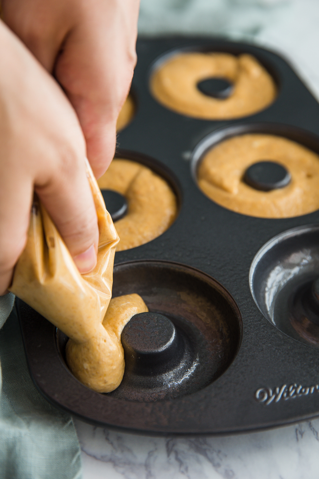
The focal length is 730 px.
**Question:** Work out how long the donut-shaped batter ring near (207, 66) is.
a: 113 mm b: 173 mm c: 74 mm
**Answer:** c

